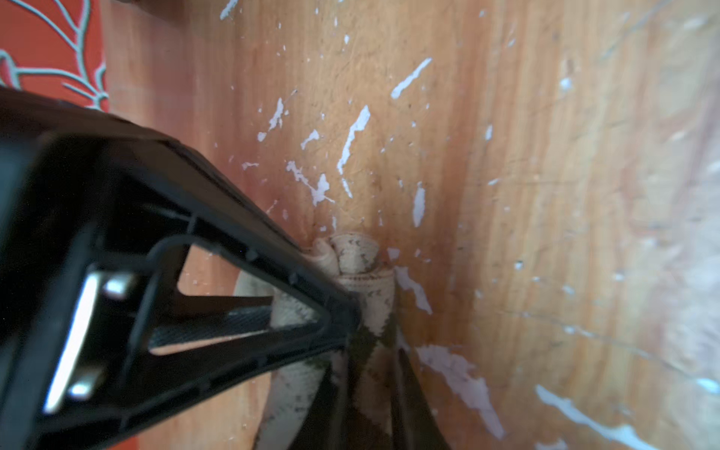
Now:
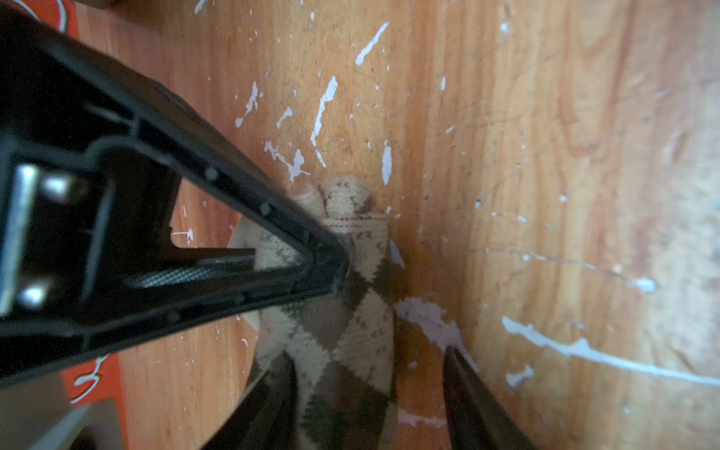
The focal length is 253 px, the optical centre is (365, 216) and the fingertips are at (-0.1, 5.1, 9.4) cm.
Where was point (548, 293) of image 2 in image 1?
[591, 371]
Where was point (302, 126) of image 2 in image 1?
[329, 152]
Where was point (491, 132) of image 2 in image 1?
[540, 193]
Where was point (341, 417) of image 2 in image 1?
out of view
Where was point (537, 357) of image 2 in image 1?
[573, 433]
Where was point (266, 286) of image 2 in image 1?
[288, 346]
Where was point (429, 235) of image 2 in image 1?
[460, 287]
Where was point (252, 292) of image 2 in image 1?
[274, 352]
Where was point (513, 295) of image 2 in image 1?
[551, 365]
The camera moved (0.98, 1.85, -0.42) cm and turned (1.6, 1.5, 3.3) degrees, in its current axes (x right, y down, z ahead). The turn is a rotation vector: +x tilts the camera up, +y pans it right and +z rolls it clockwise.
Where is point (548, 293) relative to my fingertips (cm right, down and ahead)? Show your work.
In image 1: (591, 371)
Lens distortion: small
Without the rotation = (591, 371) rotated by (-1.6, -1.5, -3.3) degrees = (592, 364)
Parallax in y = 364 - 293 = 71 px
Pixels from centre = 364 - 216 = 148 px
Depth = (focal length * move down - pixels from centre * move ahead) / parallax = (253 * 1.85 - 148 * (-0.42)) / 71 = (468.05 - (-62.16)) / 71 = 530.21 / 71 = 7.5 cm
Right of the camera ~ 5.4 cm
Down from the camera ~ 2.1 cm
From the fingertips = (right, down, depth) - fingertips = (5.4, 2.1, 7.5) - (-0.1, 5.1, 9.4) = (5.5, -3.0, -1.9) cm
Would the fingertips close on that exact spot? no
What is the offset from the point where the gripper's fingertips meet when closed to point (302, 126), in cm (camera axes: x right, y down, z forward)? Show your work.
In image 1: (329, 152)
Lens distortion: small
Without the rotation = (329, 152) rotated by (-1.6, -1.5, -3.3) degrees = (319, 162)
Parallax in y = 162 - 126 = 36 px
Pixels from centre = 162 - 216 = -54 px
Depth = (focal length * move down - pixels from centre * move ahead) / parallax = (253 * 1.85 - (-54) * (-0.42)) / 36 = (468.05 - 22.68) / 36 = 445.37 / 36 = 12.4 cm
Right of the camera ~ -3.1 cm
Down from the camera ~ -4.1 cm
From the fingertips = (right, down, depth) - fingertips = (-3.1, -4.1, 12.4) - (-0.1, 5.1, 9.4) = (-3.0, -9.2, 3.0) cm
Would the fingertips close on that exact spot? no
